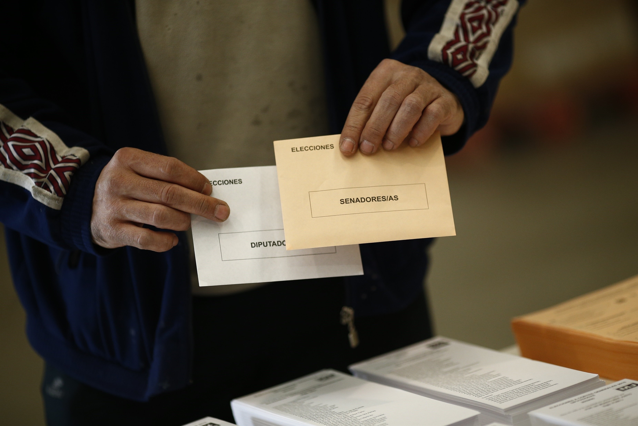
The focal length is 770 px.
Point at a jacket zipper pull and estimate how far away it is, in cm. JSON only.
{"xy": [350, 324], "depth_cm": 91.7}
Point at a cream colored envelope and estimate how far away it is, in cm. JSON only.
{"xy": [361, 193], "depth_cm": 72.1}
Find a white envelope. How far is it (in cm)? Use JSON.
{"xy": [258, 235], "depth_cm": 73.1}
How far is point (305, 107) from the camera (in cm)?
90.7
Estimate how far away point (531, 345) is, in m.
0.863
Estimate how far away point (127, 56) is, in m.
0.822
